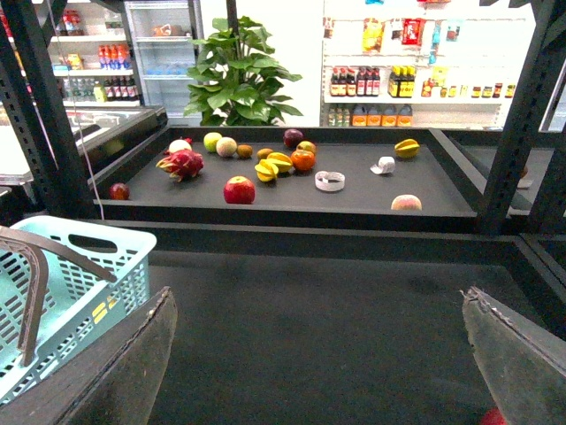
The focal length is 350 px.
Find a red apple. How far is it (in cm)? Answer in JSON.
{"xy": [239, 188], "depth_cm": 103.2}
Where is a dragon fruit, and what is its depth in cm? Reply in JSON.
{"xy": [181, 164], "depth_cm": 120.3}
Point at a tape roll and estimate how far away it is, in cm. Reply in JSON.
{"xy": [327, 181], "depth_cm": 116.0}
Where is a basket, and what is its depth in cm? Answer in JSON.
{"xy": [83, 303], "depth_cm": 45.9}
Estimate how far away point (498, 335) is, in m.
0.084
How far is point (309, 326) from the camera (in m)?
0.659
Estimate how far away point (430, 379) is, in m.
0.560
